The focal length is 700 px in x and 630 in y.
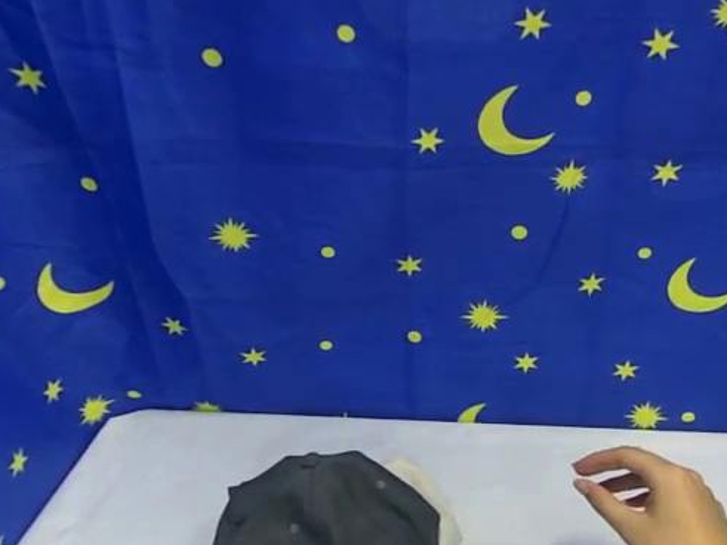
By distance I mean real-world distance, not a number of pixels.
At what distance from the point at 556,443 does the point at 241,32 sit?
567mm

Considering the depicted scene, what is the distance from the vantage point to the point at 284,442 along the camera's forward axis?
794mm

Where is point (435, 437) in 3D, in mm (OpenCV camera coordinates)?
(83, 208, 784)

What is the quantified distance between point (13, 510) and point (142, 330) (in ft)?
0.706

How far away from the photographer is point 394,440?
0.780 metres

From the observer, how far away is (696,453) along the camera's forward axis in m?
0.715

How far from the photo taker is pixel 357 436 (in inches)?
31.05

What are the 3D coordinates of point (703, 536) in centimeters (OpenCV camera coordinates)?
(23.4, 20.3, 45.1)

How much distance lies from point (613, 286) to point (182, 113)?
0.443 metres

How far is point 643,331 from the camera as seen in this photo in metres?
0.705

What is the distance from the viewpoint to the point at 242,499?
2.013ft

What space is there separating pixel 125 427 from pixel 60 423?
7.7 cm

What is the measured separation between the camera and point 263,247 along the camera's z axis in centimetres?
70.0

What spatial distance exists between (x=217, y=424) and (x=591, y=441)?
1.415 feet

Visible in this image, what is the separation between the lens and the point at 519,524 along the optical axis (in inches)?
26.54

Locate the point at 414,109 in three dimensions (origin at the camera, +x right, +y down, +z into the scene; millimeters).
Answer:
(45, -154, 600)

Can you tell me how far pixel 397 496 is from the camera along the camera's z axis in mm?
571
